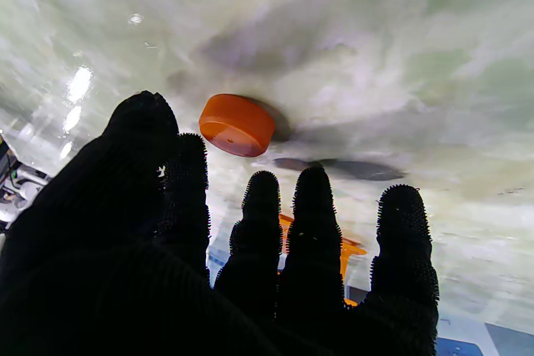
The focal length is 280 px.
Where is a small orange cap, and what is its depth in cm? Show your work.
Pixel: (236, 124)
Opposite edges: (204, 109), (269, 142)
Size in pixels = sqrt((269 - 204)**2 + (142 - 109)**2) = 73 px
True size ~ 3.2 cm
Distance = focal length * true size / size in pixels = 280 * 3.2 / 73 = 12.3 cm
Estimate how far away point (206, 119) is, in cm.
12.4
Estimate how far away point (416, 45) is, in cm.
7.4
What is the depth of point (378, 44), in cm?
7.7
